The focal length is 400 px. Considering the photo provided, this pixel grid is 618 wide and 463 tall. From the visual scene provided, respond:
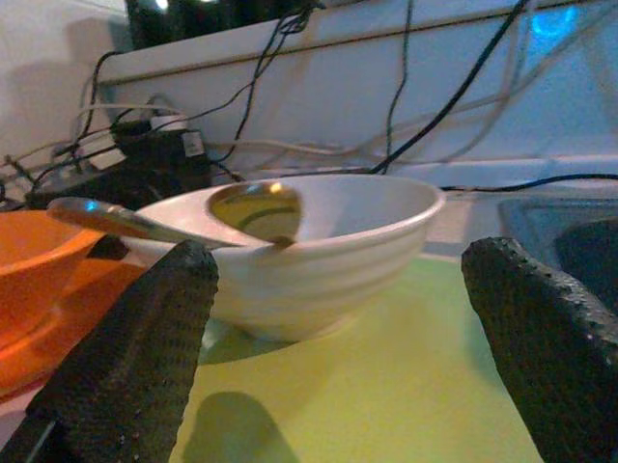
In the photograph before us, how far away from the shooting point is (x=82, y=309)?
9.99 inches

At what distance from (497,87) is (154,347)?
1.557 ft

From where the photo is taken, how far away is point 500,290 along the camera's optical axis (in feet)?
0.27

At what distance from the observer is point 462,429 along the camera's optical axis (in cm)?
12.9

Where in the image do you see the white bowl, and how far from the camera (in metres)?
(309, 261), 0.136 metres

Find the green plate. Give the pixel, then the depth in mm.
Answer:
(386, 387), 154 mm

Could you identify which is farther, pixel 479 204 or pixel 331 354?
pixel 479 204

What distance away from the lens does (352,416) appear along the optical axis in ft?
0.46

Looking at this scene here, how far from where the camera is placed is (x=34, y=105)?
0.59 metres

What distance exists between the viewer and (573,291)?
6.8 centimetres

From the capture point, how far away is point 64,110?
62.9 centimetres

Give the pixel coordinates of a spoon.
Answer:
[145, 227]

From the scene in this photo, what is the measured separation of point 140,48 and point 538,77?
2.011 ft

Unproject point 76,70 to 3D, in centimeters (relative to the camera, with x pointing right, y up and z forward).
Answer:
(-39.2, 26.7, 64.9)

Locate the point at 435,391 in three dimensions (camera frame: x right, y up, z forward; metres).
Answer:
(0.048, -0.062, 0.149)

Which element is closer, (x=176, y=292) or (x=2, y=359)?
(x=176, y=292)

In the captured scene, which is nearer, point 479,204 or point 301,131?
point 479,204

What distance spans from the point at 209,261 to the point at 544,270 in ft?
0.24

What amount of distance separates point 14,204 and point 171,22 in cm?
36.8

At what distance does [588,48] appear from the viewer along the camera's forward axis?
39.4 cm
